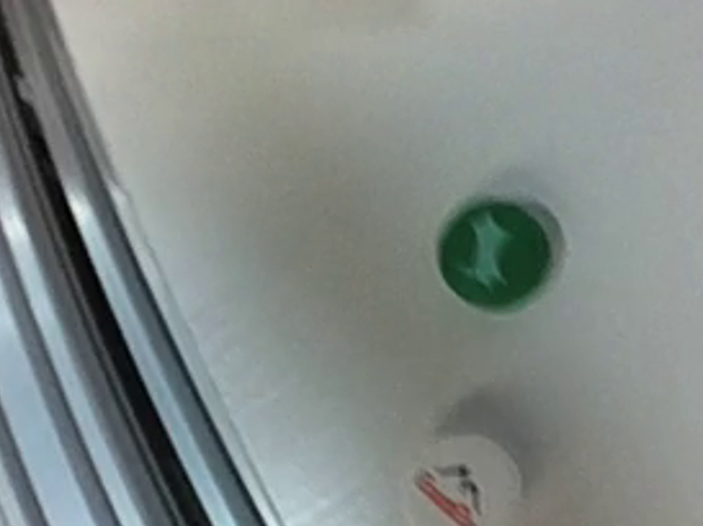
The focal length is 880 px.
Q: After spinning the image a half circle, would the green cap at pixel [500, 243] lie right or left of centre?
A: Left.
Q: Nudging the white cap at pixel [462, 498] so it sits nearer the image's vertical centre line means moving it which way, right or left?
A: Left.
Q: In which direction, left or right, would the white cap at pixel [462, 498] travel across the frame if it were brought toward the middle?
A: Left.
